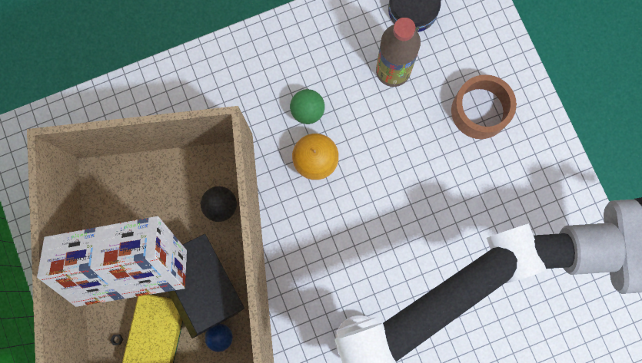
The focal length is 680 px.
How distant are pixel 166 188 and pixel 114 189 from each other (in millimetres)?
85

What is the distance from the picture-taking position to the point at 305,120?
1.085 m

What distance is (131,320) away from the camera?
42.34 inches

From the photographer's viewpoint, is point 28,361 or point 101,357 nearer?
point 101,357

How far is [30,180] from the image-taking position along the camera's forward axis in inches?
37.19

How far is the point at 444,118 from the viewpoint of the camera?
112.3 centimetres

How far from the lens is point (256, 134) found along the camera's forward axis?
1.124 m

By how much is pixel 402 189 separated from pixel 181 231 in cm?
36.4

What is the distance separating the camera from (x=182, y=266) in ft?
3.104

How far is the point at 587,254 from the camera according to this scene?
0.868 meters

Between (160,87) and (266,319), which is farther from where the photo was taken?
(160,87)

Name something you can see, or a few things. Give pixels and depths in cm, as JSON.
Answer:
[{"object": "sponge", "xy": [153, 332], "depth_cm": 103.8}, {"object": "bottle", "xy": [397, 53], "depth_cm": 99.4}, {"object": "ball", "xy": [218, 338], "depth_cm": 102.7}]

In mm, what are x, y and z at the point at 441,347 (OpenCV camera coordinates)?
(189, 259, 1063)

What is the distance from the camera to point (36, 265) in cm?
92.5

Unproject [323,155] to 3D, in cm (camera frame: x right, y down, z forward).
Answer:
(0.4, -4.0, 104.8)

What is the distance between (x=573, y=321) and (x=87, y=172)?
0.815 meters

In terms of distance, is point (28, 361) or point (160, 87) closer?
point (160, 87)

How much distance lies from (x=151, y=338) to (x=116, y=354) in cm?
7.7
